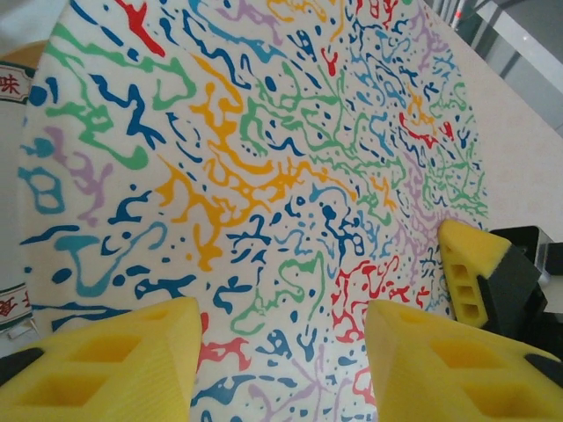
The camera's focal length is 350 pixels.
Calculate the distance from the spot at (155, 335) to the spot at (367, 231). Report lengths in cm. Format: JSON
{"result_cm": 11.2}
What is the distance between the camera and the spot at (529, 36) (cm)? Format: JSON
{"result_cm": 248.5}
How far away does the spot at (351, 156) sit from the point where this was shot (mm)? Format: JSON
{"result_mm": 158}
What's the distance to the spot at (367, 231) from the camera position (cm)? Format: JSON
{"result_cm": 15.9}
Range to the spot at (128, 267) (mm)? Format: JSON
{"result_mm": 96}
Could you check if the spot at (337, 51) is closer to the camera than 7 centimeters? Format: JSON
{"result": false}
